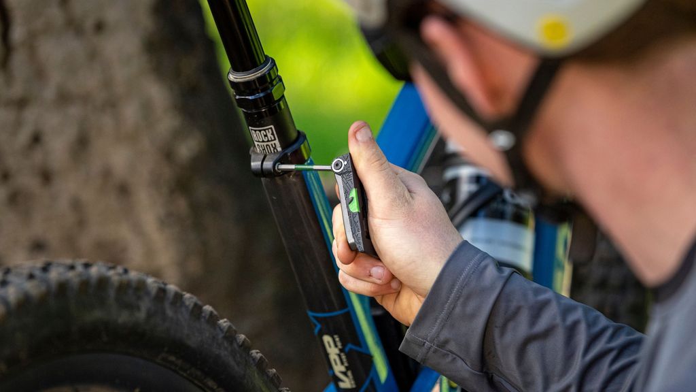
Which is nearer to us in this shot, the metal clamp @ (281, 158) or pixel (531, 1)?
pixel (531, 1)
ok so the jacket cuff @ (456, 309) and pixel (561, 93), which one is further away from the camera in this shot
the jacket cuff @ (456, 309)
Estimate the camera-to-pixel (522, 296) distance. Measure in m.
roughly 0.980 metres
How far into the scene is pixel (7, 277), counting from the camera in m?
roughly 0.920 metres
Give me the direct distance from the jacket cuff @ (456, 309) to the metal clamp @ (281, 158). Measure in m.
roughly 0.188 metres
